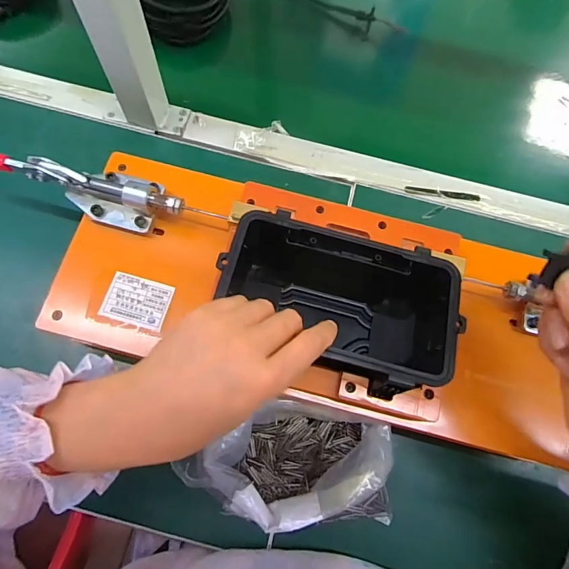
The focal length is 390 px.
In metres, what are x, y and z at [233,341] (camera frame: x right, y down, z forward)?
(-0.030, 0.033, 0.230)

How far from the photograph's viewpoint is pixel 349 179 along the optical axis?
0.473 m

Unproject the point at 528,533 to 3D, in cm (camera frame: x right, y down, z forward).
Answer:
(22.6, 23.1, 36.6)

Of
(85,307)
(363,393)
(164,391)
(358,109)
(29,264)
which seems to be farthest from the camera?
(358,109)

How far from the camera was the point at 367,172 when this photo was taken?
18.81 inches

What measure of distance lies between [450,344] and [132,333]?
24.9 centimetres

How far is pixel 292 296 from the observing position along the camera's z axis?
362 millimetres

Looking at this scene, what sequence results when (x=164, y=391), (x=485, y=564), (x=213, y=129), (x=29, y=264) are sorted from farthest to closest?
(x=213, y=129)
(x=29, y=264)
(x=485, y=564)
(x=164, y=391)

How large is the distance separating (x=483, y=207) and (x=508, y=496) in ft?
1.022

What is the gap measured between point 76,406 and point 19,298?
262mm

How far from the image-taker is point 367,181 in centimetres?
47.4

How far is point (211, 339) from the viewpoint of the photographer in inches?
9.10

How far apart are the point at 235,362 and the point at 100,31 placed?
33.4 cm

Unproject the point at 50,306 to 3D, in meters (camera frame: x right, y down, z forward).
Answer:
(-0.199, 0.019, 0.335)

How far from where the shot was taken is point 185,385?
222mm

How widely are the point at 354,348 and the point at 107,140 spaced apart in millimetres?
374

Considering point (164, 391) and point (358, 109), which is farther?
point (358, 109)

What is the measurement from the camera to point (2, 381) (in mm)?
260

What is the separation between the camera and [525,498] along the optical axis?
0.377 meters

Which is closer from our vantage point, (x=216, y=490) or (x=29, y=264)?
(x=216, y=490)

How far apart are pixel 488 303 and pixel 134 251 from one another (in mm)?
326

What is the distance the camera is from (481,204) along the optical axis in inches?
18.53

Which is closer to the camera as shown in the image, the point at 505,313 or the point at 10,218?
the point at 505,313
